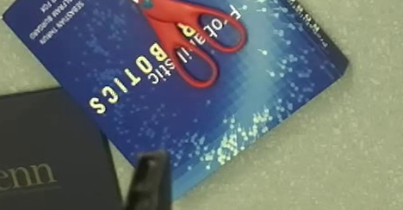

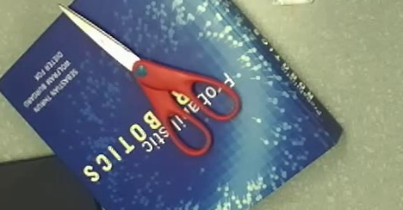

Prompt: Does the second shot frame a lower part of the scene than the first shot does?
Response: no

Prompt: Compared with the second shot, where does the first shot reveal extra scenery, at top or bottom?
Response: bottom

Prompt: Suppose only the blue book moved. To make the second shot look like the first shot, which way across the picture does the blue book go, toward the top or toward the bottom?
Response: toward the top

